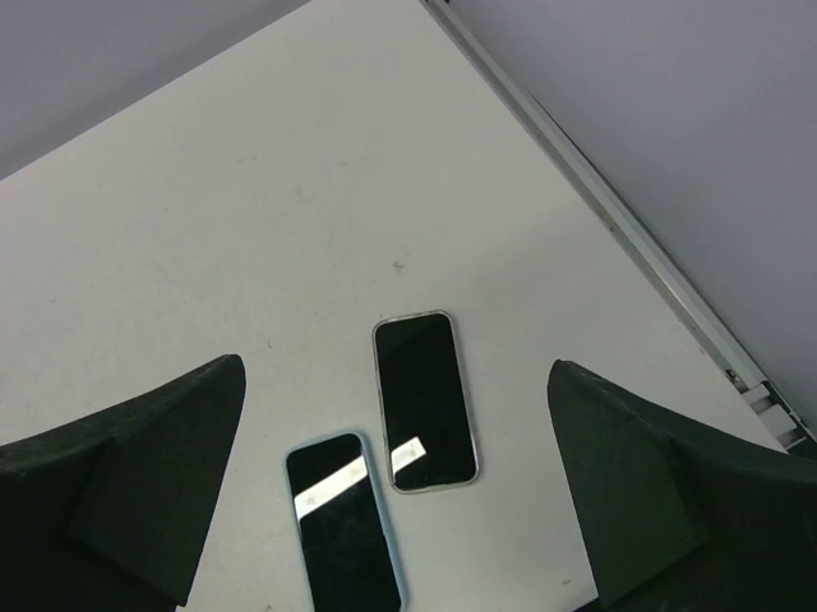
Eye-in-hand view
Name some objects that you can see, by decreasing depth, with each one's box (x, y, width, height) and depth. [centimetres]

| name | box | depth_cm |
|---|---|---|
| black smartphone | [374, 311, 105, 181] | 42.2 |
| black smartphone | [286, 432, 119, 180] | 40.5 |

